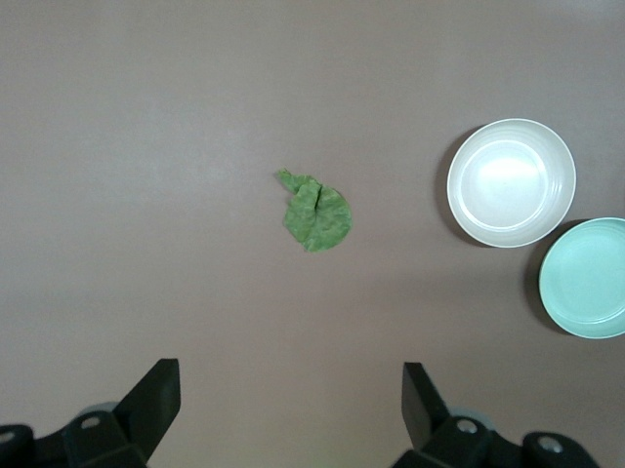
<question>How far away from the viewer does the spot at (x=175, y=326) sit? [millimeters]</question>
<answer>About 640 millimeters from the camera.</answer>
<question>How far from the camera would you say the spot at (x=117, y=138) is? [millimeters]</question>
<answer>It's 601 millimeters away.</answer>
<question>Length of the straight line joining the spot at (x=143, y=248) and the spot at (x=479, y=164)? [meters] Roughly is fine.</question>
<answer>Roughly 0.56 meters.</answer>
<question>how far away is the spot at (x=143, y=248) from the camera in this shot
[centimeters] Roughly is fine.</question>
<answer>62 centimeters, roughly.</answer>
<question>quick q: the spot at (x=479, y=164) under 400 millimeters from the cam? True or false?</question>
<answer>False</answer>
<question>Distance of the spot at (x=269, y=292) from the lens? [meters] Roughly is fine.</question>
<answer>About 0.63 meters.</answer>
